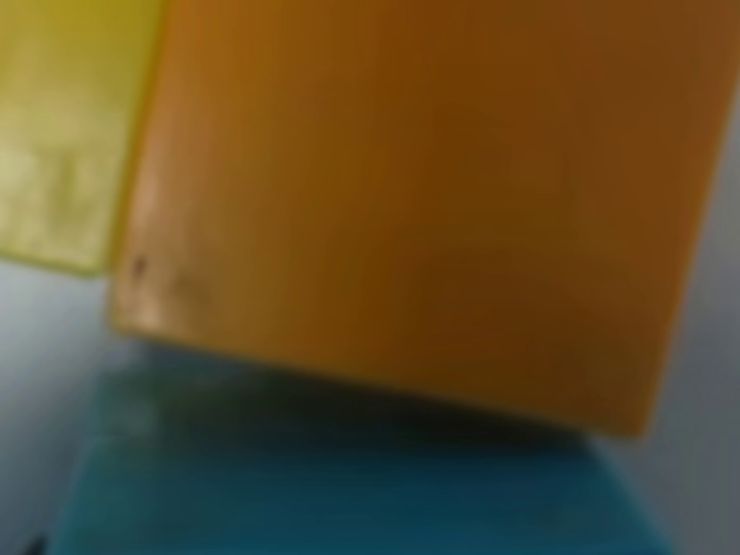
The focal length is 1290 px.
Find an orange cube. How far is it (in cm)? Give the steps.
Pixel: (460, 32)
Edges: (164, 44), (715, 163)
Size in the image = √((715 − 164)² + (163 − 44)²) = 564 px
True size ≈ 4.1 cm
Distance from the camera = focal length × true size ÷ size in the image = 1290 × 4.1 ÷ 564 = 9.4 cm
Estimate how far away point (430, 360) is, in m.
0.10
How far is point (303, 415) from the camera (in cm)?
12.2
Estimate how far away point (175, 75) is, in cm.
9.5
